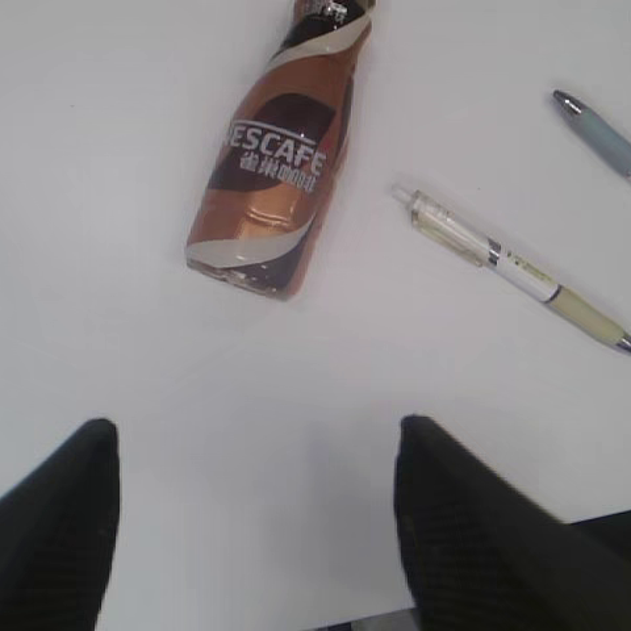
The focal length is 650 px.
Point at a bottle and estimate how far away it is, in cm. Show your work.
Position in the image: (278, 164)
Edges: (233, 117), (342, 155)
Span in the image = √((342 - 233)² + (155 - 117)²) = 115 px
Real span ≈ 5.3 cm
Distance from the camera = focal length × real span / span in the image = 650 × 5.3 / 115 = 30.0 cm
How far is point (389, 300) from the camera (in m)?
0.340
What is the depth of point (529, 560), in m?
0.074
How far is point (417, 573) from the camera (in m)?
0.107
